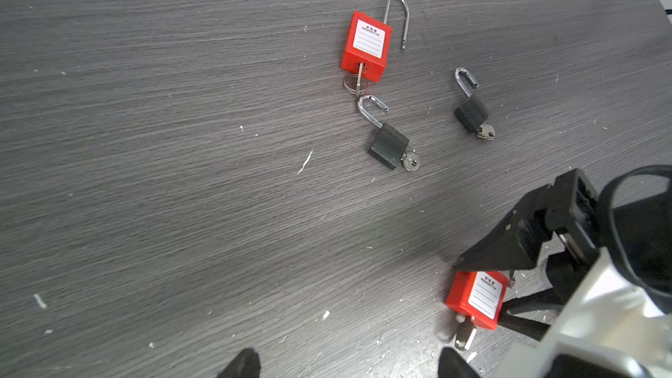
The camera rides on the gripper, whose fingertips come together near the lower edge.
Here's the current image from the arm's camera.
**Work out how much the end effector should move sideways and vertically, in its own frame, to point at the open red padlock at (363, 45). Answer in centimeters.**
To center the open red padlock at (363, 45) on the tool axis, the gripper moves 2.0 cm to the right and 11.2 cm up.

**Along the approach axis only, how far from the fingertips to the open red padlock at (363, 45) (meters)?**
The open red padlock at (363, 45) is 0.206 m ahead.

